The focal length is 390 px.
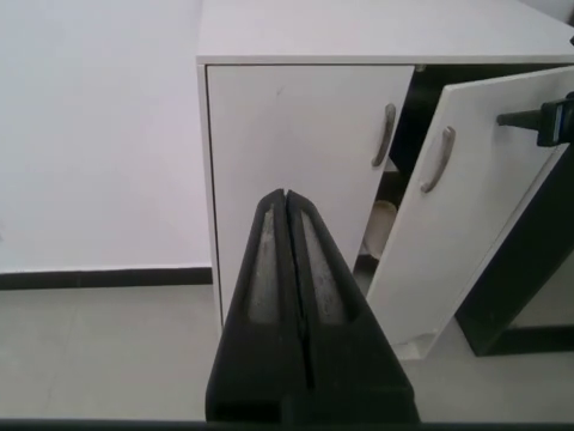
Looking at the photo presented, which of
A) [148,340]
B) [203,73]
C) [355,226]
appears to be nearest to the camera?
[203,73]

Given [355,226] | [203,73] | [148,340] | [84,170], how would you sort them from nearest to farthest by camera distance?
[203,73] → [355,226] → [84,170] → [148,340]

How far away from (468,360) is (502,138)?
2.437 feet

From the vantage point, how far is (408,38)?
0.499 meters

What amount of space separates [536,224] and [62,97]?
969 millimetres

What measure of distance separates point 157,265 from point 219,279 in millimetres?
462

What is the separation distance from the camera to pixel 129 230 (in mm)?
974

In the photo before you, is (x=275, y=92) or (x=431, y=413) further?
(x=431, y=413)

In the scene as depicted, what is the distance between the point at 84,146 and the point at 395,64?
0.640 metres

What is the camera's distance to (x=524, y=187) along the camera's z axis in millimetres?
648

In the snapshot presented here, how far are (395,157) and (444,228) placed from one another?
0.138 metres

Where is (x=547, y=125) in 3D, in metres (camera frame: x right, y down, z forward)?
(0.272, -0.095, 0.439)

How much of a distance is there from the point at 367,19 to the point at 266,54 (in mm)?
191

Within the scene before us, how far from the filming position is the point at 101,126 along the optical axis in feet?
2.518

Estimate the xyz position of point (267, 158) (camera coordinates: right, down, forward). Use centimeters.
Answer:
(-2.8, -7.6, 52.6)

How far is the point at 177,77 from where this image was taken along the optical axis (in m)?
0.722

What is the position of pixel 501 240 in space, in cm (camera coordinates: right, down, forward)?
(38.0, 4.4, 73.3)

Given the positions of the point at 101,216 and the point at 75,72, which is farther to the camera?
the point at 101,216

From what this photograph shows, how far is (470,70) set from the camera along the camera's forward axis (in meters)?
0.512

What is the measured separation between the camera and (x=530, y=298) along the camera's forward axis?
0.856m

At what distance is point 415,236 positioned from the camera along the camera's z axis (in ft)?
2.091

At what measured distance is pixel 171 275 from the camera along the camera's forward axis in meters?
1.103

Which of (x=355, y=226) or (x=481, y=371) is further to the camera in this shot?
(x=481, y=371)
